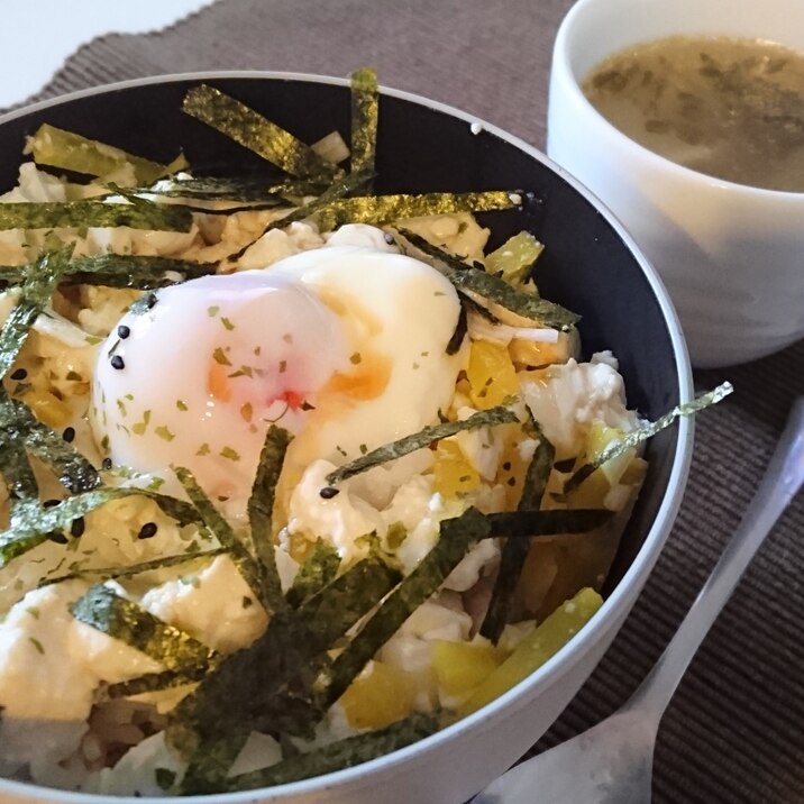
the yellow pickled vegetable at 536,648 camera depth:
22 cm
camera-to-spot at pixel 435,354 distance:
25 cm
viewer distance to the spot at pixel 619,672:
27 cm
